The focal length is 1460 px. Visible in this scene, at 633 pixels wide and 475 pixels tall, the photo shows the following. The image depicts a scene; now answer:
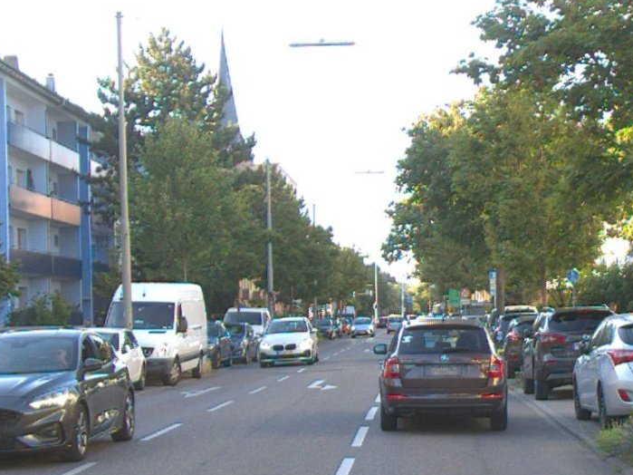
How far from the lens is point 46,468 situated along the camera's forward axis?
52.4 ft

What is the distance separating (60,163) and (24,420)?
206 feet

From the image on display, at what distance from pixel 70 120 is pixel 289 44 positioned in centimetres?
4685

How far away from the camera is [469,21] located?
17043 millimetres

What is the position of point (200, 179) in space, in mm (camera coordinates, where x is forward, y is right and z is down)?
(45304, -3510, -1643)

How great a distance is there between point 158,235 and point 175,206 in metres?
2.20

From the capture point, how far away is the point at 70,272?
78.9 m

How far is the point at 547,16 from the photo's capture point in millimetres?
17071

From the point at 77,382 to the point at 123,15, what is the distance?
22.0 meters

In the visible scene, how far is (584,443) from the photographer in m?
16.9

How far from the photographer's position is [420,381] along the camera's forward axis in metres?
18.6

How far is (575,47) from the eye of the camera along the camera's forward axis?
1536 cm

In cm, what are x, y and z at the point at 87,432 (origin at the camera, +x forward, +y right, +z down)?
(1677, -257, 211)

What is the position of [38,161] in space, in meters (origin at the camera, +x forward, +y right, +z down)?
(75.50, -13.86, -3.59)

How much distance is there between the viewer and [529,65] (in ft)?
53.7

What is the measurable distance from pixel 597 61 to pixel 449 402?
14.8 ft

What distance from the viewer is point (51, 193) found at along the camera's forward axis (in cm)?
7937
